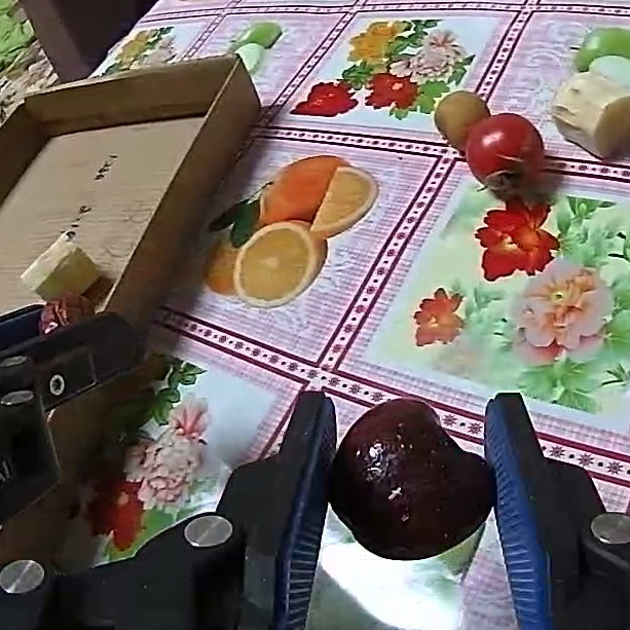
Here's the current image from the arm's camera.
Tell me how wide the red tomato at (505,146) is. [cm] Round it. That'd be about 3 centimeters.
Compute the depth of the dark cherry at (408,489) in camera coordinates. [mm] About 104 millimeters.
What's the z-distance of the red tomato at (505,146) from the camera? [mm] The depth is 246 millimeters.
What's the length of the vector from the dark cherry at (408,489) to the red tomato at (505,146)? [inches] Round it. Roughly 7 inches in a straight line.
